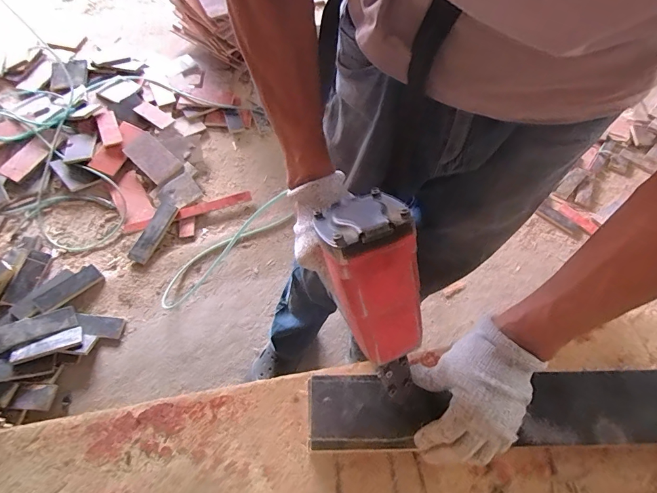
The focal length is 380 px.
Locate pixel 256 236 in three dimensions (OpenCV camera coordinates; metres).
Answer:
(-0.251, -0.033, 1.343)

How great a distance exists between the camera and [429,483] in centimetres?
43.6

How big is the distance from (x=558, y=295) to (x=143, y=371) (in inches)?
44.22

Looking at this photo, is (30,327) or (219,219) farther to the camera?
(219,219)

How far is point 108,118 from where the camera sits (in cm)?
156.2

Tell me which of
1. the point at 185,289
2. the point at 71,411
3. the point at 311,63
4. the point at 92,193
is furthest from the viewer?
the point at 92,193

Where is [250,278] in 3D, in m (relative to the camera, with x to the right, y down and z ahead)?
(-0.259, 0.107, 1.268)

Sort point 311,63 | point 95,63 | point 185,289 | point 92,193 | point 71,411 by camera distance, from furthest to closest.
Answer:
point 95,63 → point 92,193 → point 185,289 → point 71,411 → point 311,63

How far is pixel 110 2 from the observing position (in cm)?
206.9

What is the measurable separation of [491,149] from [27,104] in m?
1.91

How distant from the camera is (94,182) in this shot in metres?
1.47

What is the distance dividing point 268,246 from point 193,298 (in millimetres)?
296

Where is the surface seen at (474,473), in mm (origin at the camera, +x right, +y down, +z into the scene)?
(168, 261, 441)

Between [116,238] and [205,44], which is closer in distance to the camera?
[116,238]

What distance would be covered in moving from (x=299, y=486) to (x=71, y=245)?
125.8 cm

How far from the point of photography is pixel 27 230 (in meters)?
1.35

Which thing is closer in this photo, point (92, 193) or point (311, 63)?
point (311, 63)

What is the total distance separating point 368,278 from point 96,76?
192.4 cm

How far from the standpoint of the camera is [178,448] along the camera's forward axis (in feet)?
1.47

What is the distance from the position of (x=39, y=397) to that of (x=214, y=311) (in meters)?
0.50

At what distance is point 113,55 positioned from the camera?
1.83 m

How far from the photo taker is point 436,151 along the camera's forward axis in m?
0.47

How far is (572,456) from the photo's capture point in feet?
1.49
